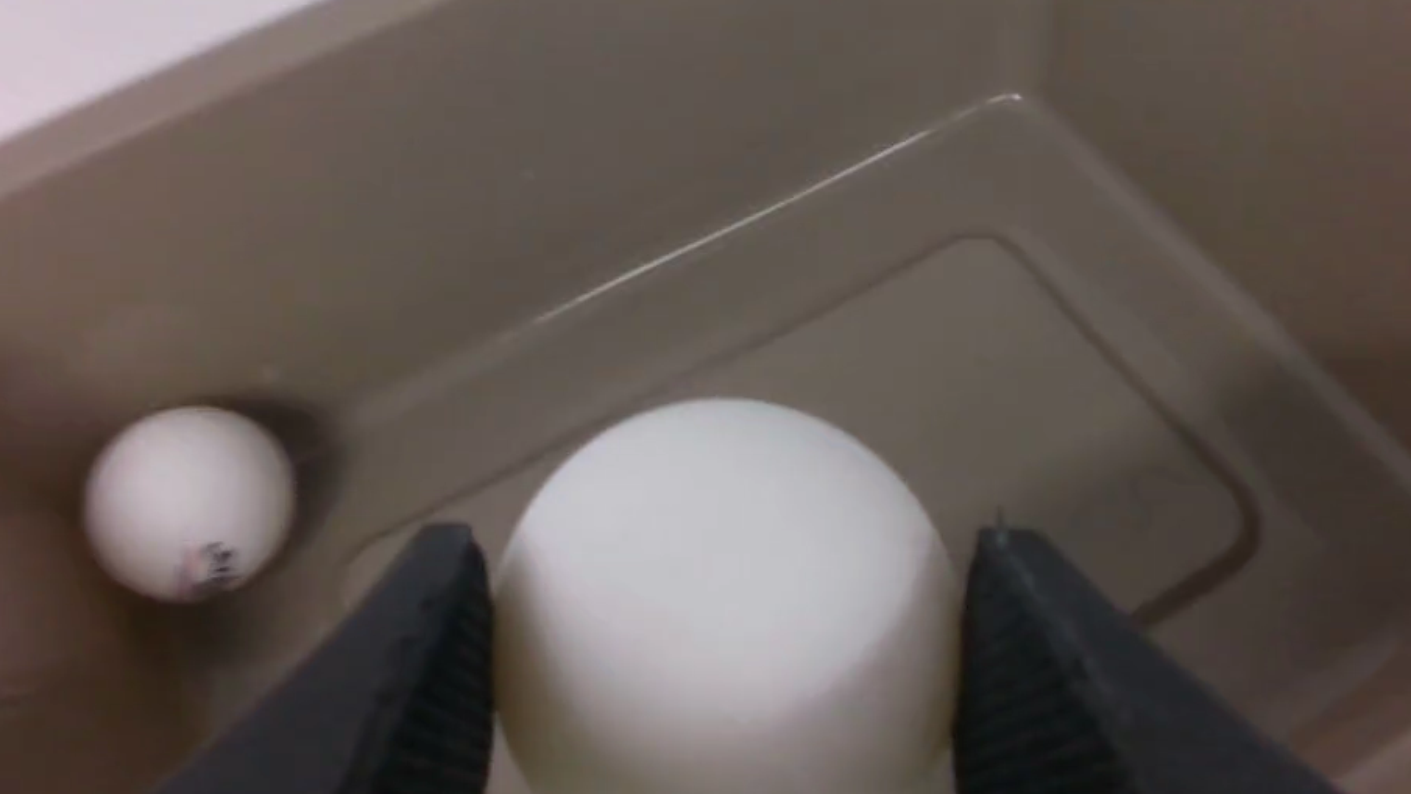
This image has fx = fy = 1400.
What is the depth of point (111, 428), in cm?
31.0
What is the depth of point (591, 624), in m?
0.106
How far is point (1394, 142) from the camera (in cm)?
26.7
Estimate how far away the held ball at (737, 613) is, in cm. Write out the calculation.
Physical size ≈ 3.7 cm
Edge pixels: (499, 613), (958, 613)
Size in the image = 958 - 499 = 459 px
Distance = focal length · physical size / size in the image = 1400 · 3.7 / 459 = 11.3 cm
